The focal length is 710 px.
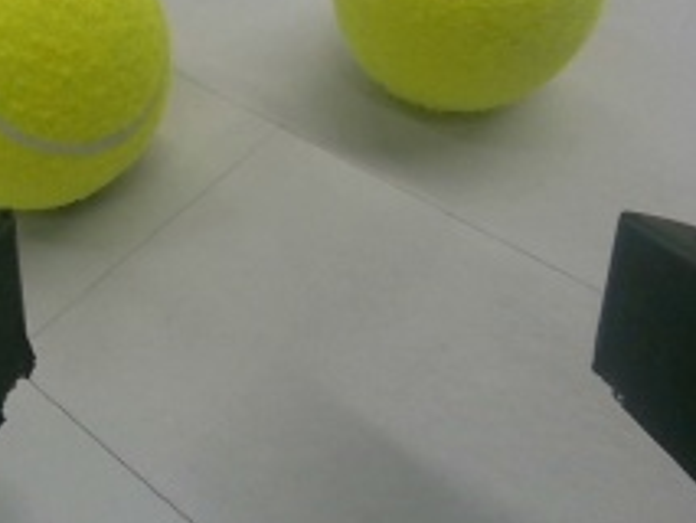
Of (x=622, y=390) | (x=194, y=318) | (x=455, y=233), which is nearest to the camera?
(x=622, y=390)

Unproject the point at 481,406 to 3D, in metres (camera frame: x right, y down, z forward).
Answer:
(0.025, 0.028, 0.145)

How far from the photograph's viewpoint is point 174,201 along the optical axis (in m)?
0.17

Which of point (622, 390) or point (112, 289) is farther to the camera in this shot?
point (112, 289)

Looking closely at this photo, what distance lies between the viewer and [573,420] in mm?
146

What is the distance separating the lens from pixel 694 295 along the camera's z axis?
8.6cm

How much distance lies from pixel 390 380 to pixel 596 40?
0.468 feet

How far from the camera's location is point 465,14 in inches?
6.16

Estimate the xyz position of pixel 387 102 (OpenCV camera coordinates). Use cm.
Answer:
(1.0, -4.5, 20.0)

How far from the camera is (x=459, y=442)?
5.49 inches

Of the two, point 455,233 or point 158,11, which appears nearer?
point 158,11

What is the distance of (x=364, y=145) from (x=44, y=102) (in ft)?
0.29

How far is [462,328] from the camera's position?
6.15 inches

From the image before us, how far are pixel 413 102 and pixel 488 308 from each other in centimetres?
6.0

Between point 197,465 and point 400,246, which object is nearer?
point 197,465

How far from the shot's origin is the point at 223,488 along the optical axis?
0.13 metres

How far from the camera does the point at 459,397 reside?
0.478 ft

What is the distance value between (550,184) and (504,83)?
0.03m

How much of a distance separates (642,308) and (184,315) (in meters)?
0.09

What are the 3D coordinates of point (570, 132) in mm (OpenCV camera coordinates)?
(59, -35, 201)

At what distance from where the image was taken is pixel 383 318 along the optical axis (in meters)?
0.15

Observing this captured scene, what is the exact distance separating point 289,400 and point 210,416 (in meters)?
0.02

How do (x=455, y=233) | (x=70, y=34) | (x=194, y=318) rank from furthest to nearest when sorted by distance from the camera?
(x=455, y=233) > (x=194, y=318) > (x=70, y=34)
